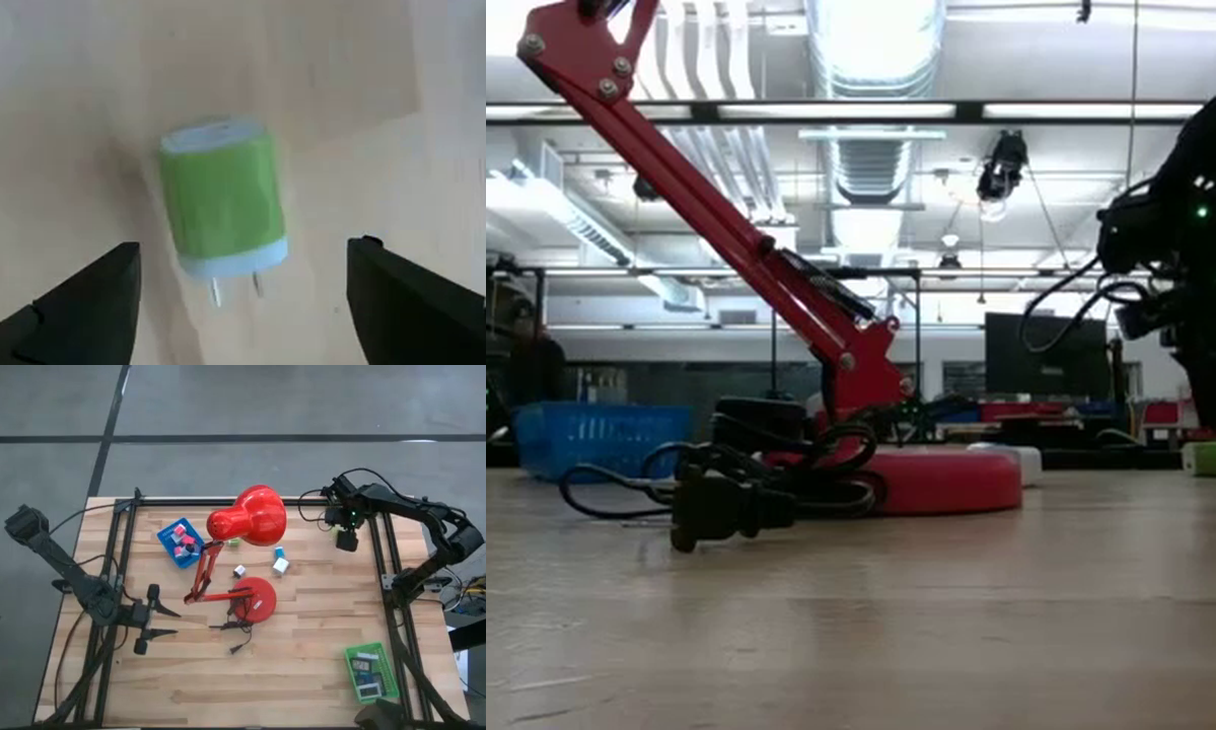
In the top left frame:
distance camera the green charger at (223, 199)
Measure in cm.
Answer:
12.8 centimeters
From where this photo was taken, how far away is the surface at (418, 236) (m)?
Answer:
0.182 meters
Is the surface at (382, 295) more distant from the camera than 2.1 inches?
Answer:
yes
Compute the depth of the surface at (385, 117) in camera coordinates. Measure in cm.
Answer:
16.3 centimeters
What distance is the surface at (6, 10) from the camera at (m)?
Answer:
0.124 meters
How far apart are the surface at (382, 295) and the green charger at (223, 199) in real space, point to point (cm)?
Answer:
5.2 centimeters
